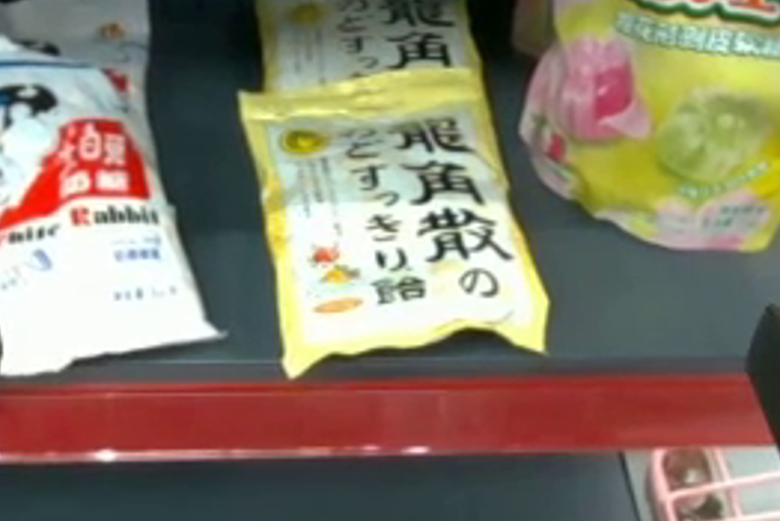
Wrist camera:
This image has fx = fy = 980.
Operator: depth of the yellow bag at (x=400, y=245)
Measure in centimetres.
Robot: 46.9 centimetres
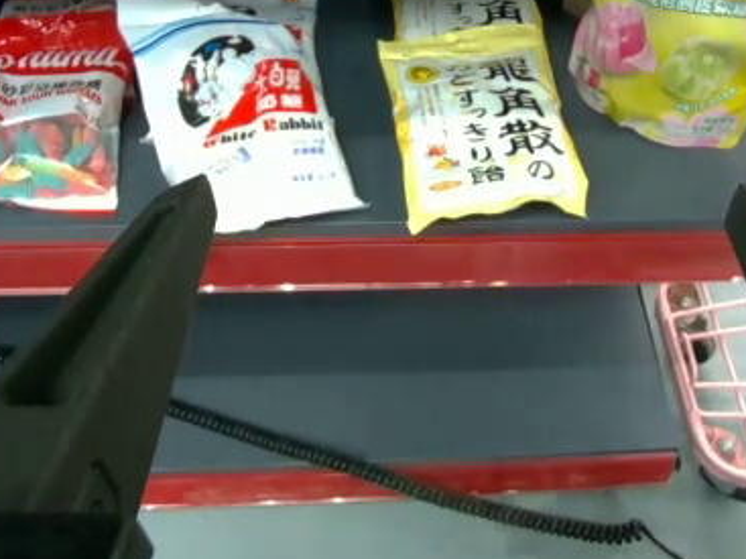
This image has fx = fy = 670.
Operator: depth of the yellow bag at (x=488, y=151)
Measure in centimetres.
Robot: 46.8 centimetres
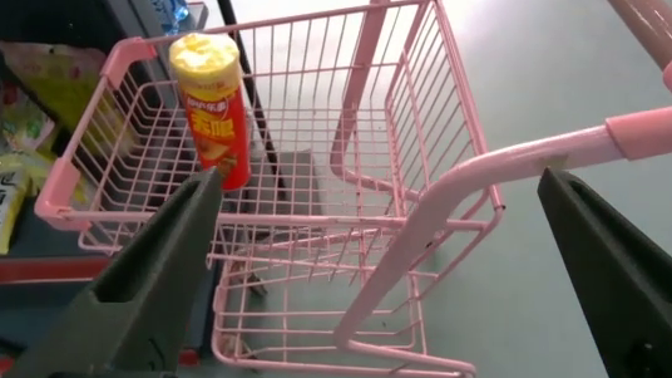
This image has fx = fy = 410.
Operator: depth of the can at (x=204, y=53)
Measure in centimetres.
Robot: 42.1 centimetres
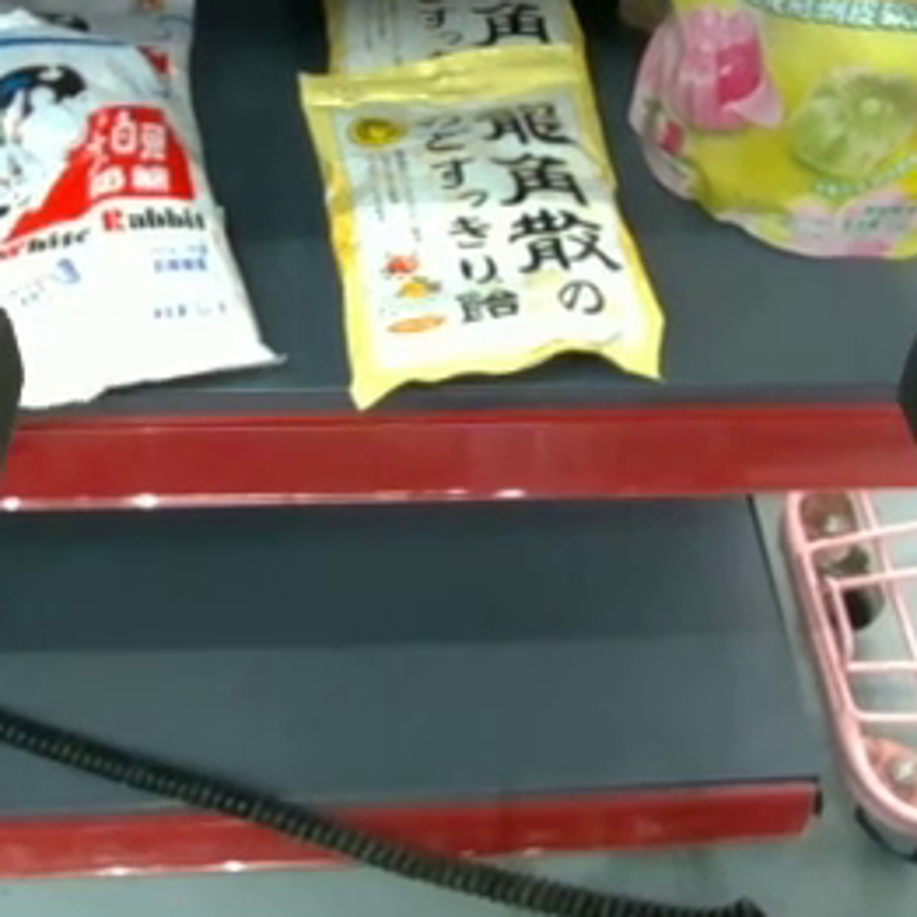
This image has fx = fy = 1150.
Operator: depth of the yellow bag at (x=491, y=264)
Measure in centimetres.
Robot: 46.7 centimetres
